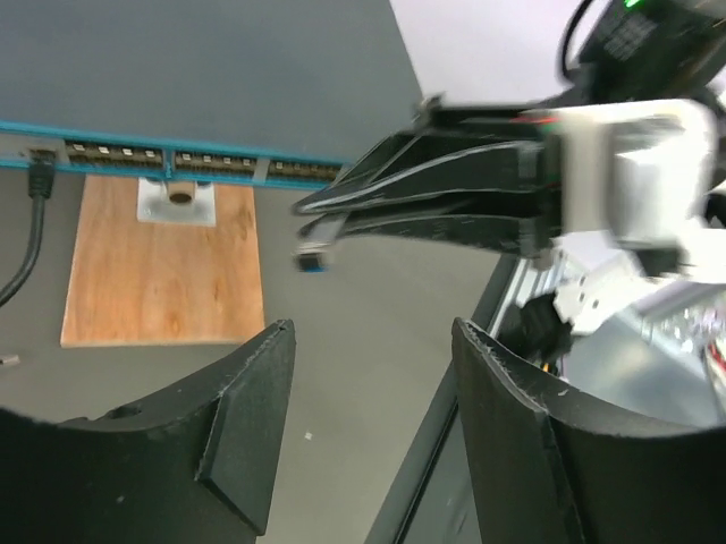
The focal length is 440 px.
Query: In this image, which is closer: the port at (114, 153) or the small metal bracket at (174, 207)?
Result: the port
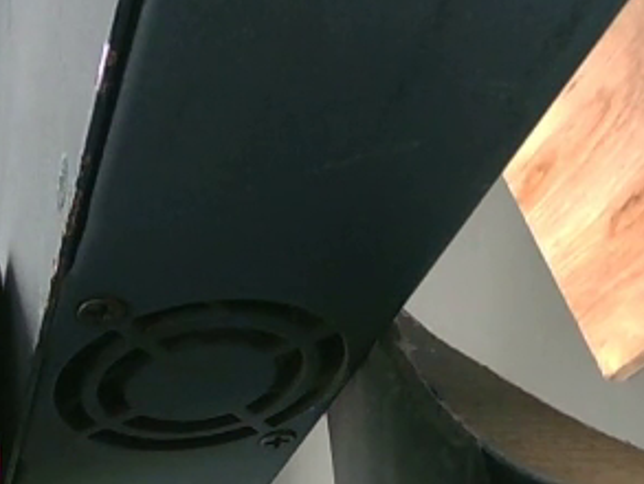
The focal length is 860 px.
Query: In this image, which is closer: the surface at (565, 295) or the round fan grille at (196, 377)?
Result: the round fan grille at (196, 377)
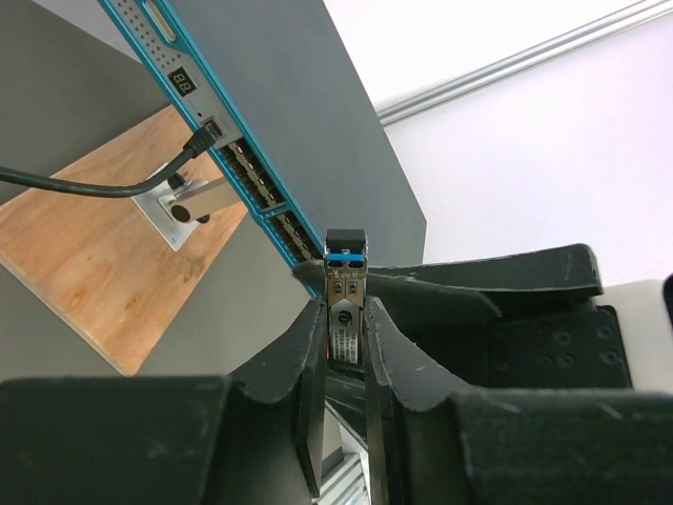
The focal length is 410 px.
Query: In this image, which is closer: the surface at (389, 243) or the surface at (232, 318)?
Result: the surface at (389, 243)
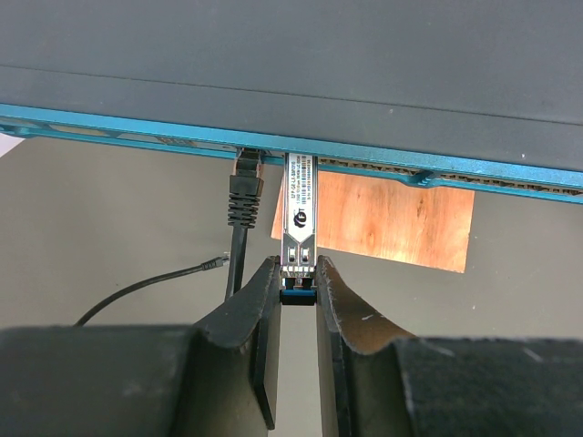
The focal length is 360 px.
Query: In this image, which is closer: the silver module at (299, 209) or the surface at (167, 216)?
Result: the silver module at (299, 209)
